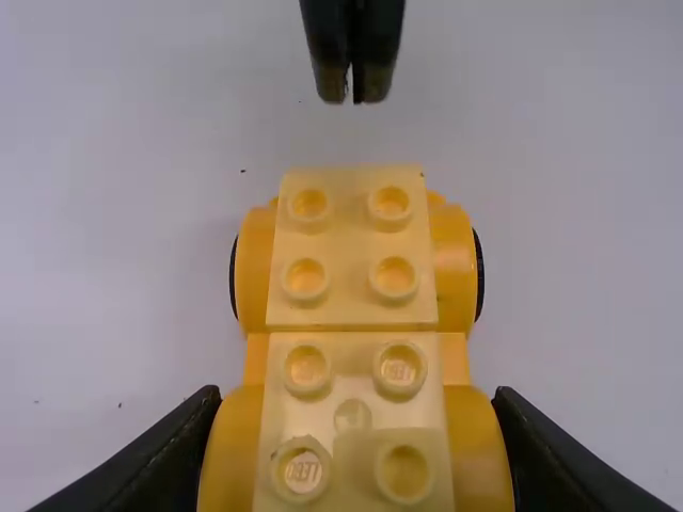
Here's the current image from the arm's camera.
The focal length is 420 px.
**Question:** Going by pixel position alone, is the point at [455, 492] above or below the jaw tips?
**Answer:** Below.

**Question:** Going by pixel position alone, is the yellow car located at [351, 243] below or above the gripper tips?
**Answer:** Above.

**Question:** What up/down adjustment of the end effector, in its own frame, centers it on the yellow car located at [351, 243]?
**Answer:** Up by 38mm.

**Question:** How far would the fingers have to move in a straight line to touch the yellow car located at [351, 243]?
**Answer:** 39mm.

